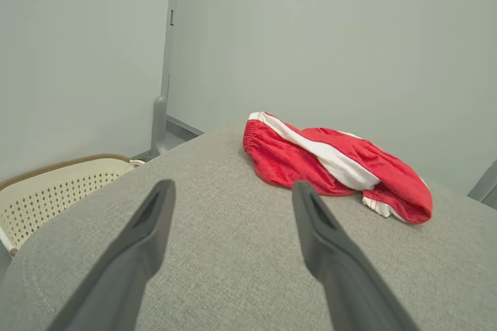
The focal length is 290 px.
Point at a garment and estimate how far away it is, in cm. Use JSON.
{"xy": [324, 157], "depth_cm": 34.1}
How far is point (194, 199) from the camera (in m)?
0.312
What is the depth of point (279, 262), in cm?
26.0
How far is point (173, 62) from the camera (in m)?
1.021
